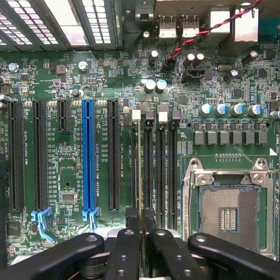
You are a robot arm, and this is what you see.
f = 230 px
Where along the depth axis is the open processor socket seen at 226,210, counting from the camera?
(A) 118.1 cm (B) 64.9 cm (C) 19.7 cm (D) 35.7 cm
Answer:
(C) 19.7 cm
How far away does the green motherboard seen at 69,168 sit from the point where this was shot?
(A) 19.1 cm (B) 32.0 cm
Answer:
(A) 19.1 cm
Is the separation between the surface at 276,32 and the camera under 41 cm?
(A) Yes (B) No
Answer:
(A) Yes
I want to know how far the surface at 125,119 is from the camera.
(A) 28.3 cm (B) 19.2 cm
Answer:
(B) 19.2 cm
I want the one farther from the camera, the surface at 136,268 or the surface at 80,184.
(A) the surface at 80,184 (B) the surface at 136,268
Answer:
(A) the surface at 80,184
